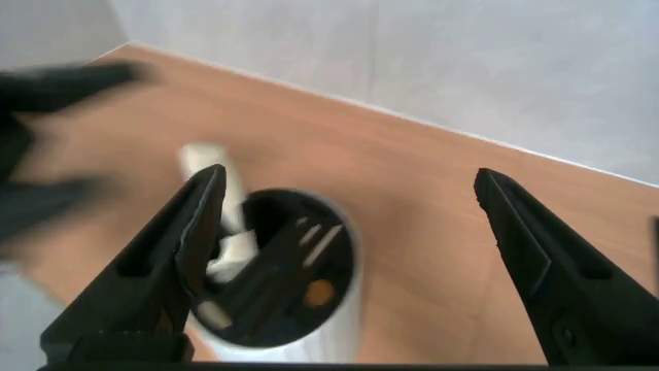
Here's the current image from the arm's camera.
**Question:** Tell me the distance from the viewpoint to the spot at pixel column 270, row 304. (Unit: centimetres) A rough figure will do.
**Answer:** 25cm.

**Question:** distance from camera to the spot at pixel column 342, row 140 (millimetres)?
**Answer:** 693mm.

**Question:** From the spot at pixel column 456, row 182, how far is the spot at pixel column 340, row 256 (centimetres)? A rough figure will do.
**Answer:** 38cm.

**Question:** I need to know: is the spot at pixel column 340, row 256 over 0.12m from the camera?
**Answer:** Yes.

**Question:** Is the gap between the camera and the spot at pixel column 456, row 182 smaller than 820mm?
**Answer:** Yes.

